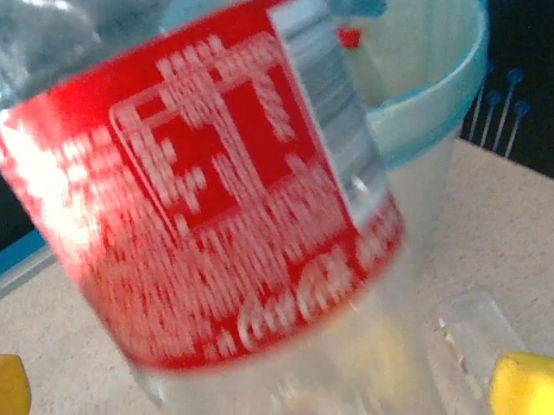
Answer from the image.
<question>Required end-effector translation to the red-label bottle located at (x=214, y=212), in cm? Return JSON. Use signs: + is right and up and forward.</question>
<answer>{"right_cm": -0.6, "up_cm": 4.4, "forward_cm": -1.4}</answer>
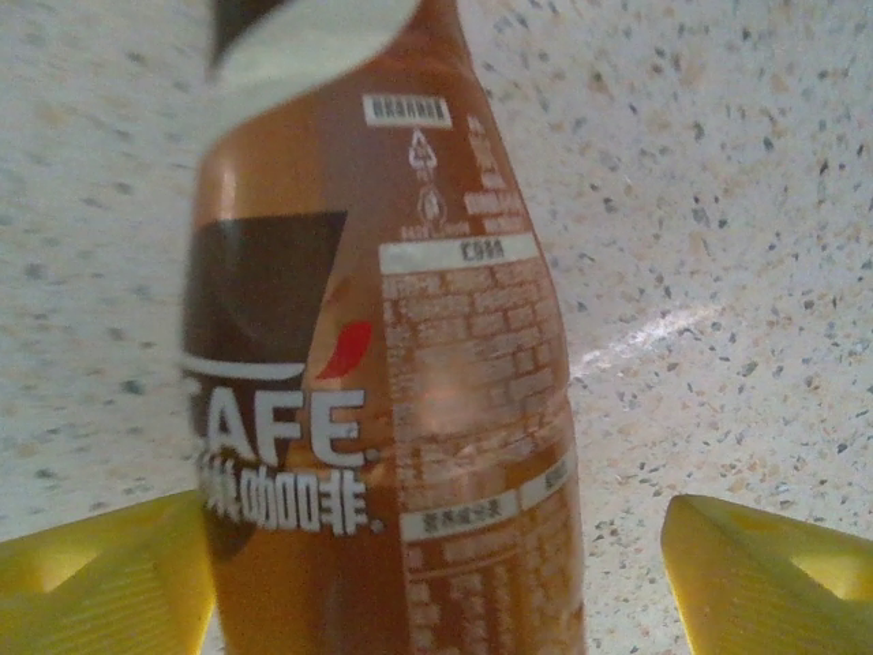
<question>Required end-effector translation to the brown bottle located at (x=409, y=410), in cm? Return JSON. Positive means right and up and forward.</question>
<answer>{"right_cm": -0.4, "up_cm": 3.8, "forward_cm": -1.9}</answer>
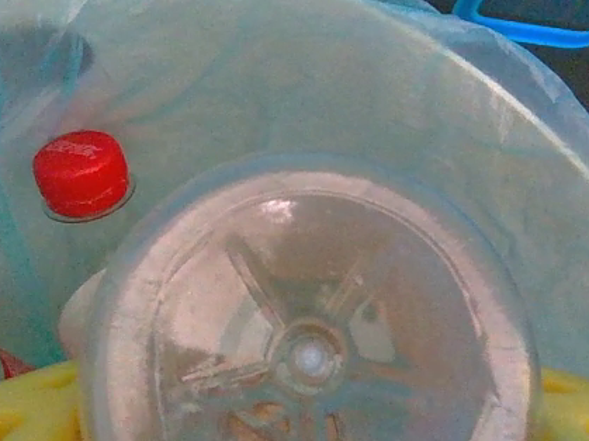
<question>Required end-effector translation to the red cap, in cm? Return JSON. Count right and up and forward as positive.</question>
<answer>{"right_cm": -6.7, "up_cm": 0.1, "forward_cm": 8.0}</answer>
